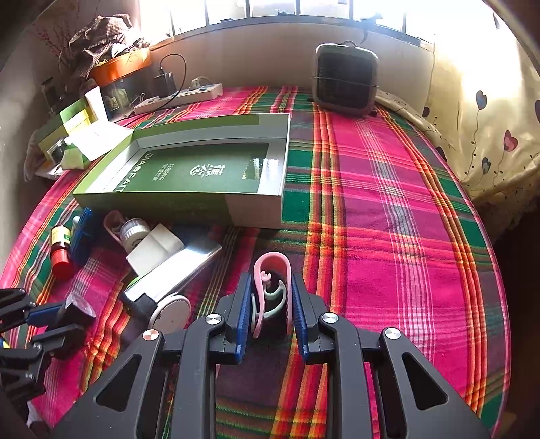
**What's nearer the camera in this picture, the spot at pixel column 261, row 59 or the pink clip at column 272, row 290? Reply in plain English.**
The pink clip at column 272, row 290 is closer.

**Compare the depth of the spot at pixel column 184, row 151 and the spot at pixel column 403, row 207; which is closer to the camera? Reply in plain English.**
The spot at pixel column 403, row 207 is nearer the lens.

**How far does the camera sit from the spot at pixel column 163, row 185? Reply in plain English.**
The spot at pixel column 163, row 185 sits about 0.202 m away.

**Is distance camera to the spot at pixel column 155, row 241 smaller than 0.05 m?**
No

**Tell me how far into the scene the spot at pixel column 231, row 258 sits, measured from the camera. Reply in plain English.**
Looks like 0.147 m.

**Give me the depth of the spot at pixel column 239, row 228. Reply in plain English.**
Estimated at 0.163 m.

